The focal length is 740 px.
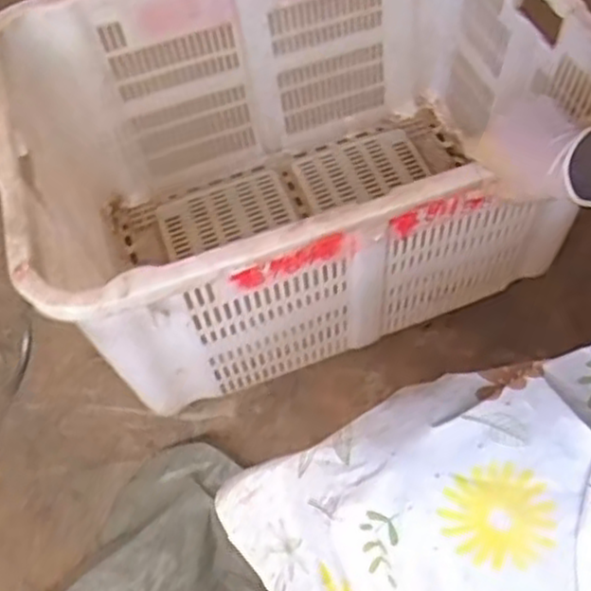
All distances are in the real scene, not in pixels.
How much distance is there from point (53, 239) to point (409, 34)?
24.42 inches

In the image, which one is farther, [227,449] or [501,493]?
[227,449]

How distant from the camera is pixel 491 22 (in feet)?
3.188

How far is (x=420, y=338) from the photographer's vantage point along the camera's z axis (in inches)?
39.87

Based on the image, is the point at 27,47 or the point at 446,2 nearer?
the point at 27,47

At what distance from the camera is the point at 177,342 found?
80.6 centimetres

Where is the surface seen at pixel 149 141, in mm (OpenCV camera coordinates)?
(-220, -233, 1111)

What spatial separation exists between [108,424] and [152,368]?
171mm

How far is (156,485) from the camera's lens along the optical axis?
900 mm

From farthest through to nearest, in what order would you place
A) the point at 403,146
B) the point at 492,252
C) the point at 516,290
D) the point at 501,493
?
the point at 403,146 → the point at 516,290 → the point at 492,252 → the point at 501,493

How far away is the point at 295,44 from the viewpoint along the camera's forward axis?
1.056 metres

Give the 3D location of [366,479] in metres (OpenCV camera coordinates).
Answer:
(0.046, 0.118, 0.495)

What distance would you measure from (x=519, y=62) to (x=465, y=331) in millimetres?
368

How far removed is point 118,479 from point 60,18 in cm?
56.9

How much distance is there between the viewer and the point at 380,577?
503 mm

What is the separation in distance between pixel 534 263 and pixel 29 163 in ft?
2.104

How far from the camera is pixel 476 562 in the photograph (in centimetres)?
45.7

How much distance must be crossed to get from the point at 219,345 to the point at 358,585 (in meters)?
0.376

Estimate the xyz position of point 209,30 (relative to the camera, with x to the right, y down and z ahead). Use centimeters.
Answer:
(-11.8, -36.4, 99.4)

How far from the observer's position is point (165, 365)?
2.772 ft

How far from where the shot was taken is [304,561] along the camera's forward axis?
0.584 m

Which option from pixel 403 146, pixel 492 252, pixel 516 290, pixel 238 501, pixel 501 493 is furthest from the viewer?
pixel 403 146

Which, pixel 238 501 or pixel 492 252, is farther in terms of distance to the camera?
pixel 492 252
